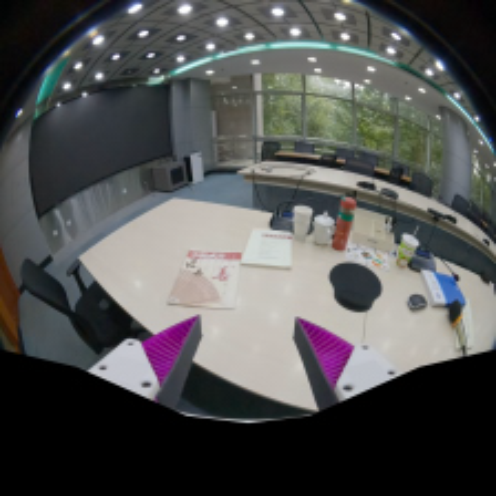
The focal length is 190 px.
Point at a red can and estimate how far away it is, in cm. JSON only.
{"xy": [342, 226], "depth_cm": 70.6}
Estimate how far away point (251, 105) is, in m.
4.238
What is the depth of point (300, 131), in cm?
442.1
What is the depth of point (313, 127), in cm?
421.5
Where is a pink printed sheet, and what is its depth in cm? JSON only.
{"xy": [207, 277], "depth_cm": 64.8}
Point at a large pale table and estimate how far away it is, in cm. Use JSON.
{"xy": [244, 300], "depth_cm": 56.6}
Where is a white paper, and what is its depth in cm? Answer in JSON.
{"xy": [269, 249], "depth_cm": 77.2}
